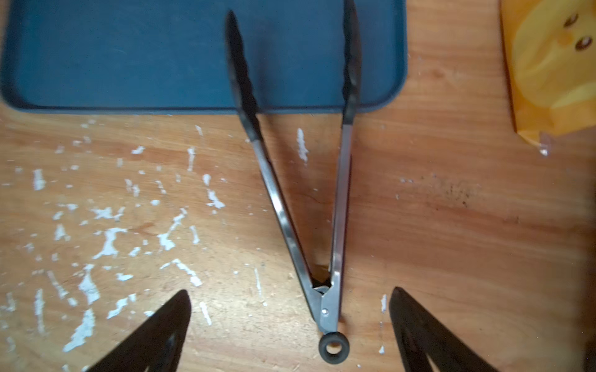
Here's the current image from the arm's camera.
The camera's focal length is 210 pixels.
### Along the approach direction, how far is the blue tray at pixel 129,58 past the fingertips? Answer in centimetres. Round it.
17 cm

### Relative to my fingertips, how far to the side is the blue tray at pixel 129,58? Answer in centimetres. Round it.
left 16 cm

